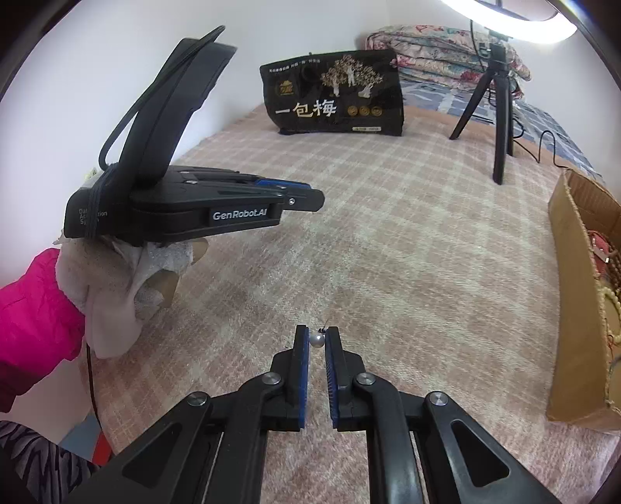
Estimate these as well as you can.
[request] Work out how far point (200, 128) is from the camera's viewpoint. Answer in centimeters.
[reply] 45.7 centimeters.
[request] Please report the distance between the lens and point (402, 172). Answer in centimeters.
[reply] 24.9 centimeters.
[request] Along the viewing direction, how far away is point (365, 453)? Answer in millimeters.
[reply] 102 millimeters.
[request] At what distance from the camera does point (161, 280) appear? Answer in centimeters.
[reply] 12.8 centimeters.
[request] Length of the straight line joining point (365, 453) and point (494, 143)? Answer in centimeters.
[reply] 48.0 centimeters.
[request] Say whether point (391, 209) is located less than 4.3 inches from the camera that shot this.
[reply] No.
